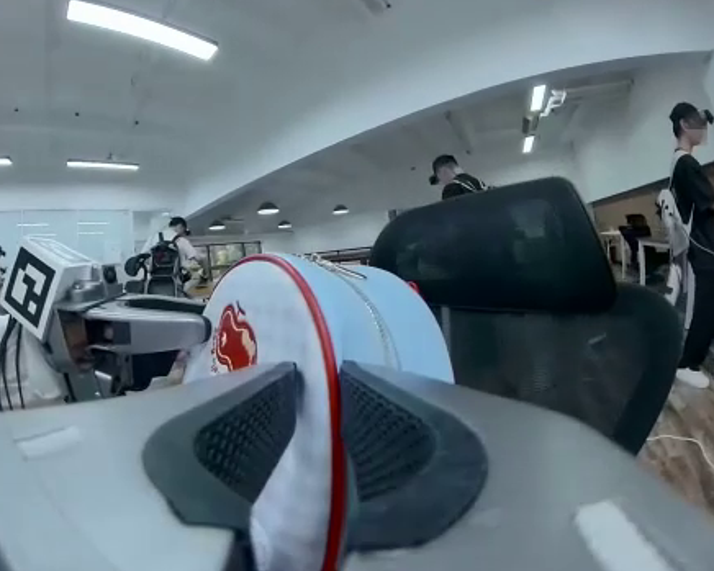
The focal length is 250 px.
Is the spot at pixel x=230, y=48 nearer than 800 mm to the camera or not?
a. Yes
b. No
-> b.
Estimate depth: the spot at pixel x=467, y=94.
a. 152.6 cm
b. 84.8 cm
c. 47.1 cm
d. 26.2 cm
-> a.
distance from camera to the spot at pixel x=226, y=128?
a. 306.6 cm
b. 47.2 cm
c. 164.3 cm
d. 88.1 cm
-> a.
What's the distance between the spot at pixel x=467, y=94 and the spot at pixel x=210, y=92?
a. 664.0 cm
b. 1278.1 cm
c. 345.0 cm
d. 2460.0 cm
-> c.
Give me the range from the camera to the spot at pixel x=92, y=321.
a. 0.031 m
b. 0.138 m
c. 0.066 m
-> b.
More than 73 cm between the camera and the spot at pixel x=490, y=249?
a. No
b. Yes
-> a.
